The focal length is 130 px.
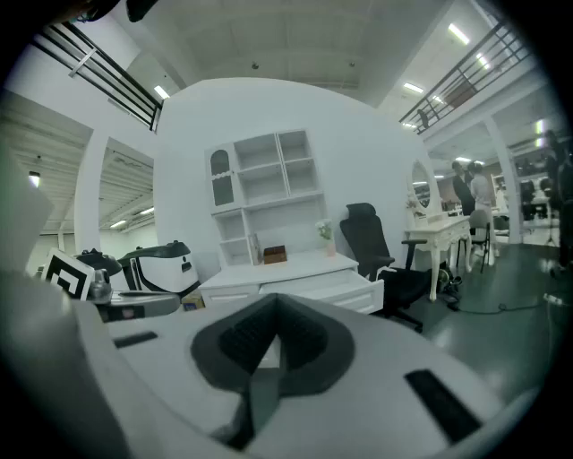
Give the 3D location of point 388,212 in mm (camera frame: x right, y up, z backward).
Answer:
(1182, 180, -1282)

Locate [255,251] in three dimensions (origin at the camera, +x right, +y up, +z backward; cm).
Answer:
(-22.4, -18.8, -110.8)

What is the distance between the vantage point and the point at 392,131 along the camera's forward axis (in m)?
1.27

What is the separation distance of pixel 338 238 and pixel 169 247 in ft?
5.08

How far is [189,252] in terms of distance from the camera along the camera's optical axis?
1.16m

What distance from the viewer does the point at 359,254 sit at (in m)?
1.10

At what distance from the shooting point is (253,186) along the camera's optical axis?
4.265ft

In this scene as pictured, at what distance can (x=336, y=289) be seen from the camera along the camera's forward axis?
0.71 metres

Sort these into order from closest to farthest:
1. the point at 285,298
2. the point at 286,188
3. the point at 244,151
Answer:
the point at 285,298 → the point at 286,188 → the point at 244,151

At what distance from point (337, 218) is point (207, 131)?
175.0 centimetres

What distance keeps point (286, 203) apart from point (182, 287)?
1.18 m

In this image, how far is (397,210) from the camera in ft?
4.21

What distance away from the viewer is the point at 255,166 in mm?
1292

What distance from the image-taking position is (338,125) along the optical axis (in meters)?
1.26

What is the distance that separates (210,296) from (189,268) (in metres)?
0.53

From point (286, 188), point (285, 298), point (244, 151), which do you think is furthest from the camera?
point (244, 151)

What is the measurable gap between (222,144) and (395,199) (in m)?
1.91

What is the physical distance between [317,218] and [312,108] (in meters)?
1.31

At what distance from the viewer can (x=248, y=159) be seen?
1289 millimetres

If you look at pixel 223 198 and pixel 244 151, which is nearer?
pixel 223 198

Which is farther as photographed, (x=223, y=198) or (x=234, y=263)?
(x=234, y=263)

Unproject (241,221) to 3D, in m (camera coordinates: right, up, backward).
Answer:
(-0.407, 0.071, -1.303)
